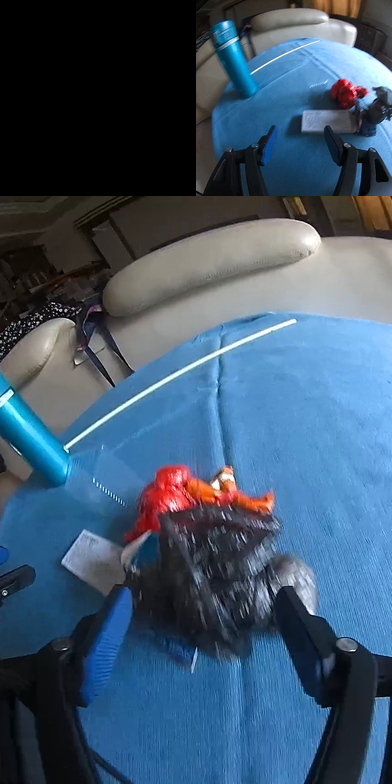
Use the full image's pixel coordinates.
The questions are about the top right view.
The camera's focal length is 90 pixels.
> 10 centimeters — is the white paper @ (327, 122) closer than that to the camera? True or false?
False.
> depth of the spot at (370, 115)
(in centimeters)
About 13.3 centimeters.
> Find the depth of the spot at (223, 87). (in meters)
About 0.584 meters.
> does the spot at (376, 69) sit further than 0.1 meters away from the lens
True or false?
True.
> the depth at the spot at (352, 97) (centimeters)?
About 17.2 centimeters.
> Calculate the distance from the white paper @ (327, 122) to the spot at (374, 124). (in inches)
About 4.4 inches.
